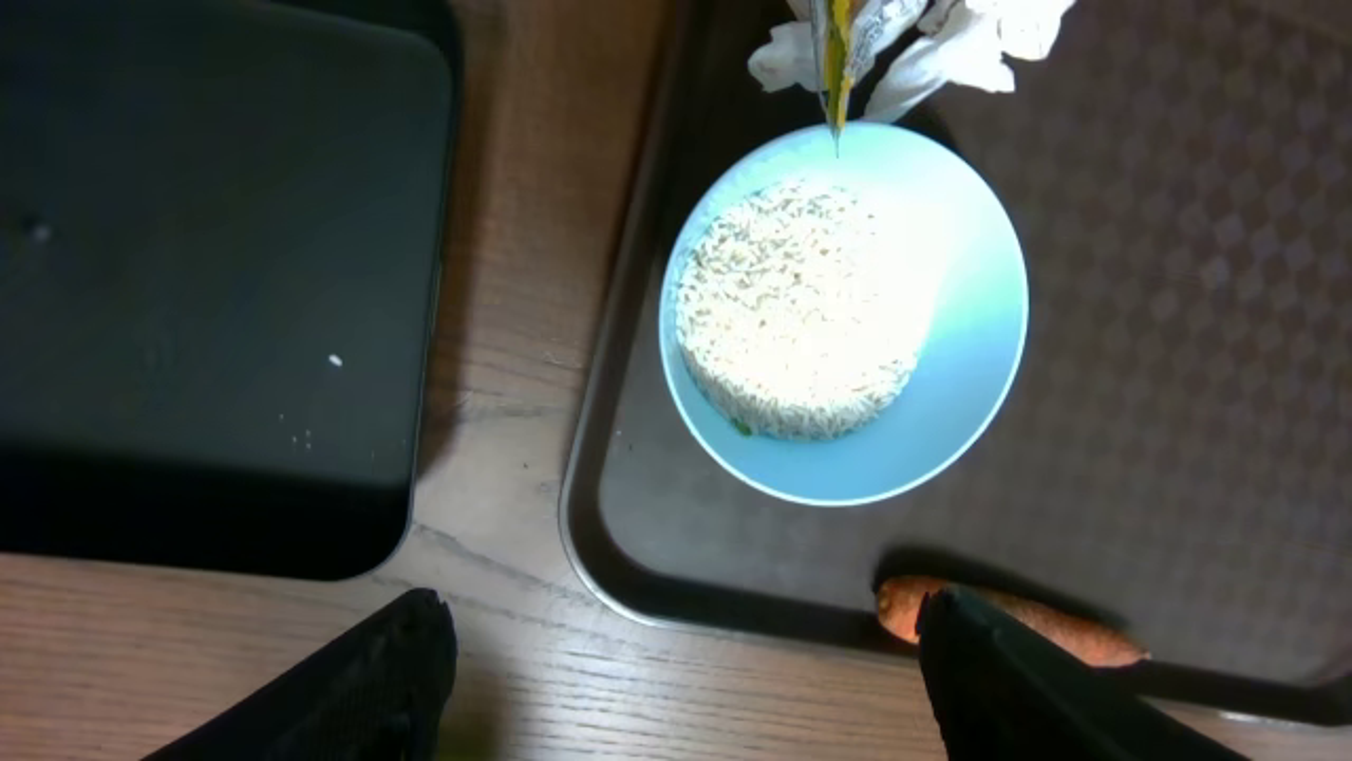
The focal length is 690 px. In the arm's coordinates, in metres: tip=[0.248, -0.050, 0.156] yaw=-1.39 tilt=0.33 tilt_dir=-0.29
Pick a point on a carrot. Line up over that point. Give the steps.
Carrot: at (1086, 637)
Going straight down, the gripper lands at: (612, 401)
Gap right in the image ≈ 0.198 m
Gap up in the image ≈ -0.103 m
Image right, in the arm's axes = (cos(yaw), sin(yaw)) = (cos(-1.39), sin(-1.39)) = (0.180, -0.984)
Image up, in the arm's axes = (-sin(yaw), cos(yaw)) = (0.984, 0.180)
Move = gap right × image right + gap up × image up = 0.198 × (0.180, -0.984) + (-0.103) × (0.984, 0.180) = (-0.066, -0.213) m
Goal = tip + move = (0.248, -0.050) + (-0.066, -0.213) = (0.182, -0.263) m
Distance to move = √((-0.066)² + (-0.213)²) = 0.223 m
Lined up already (within 0.02 m)? 0.223 ≥ 0.02, so no
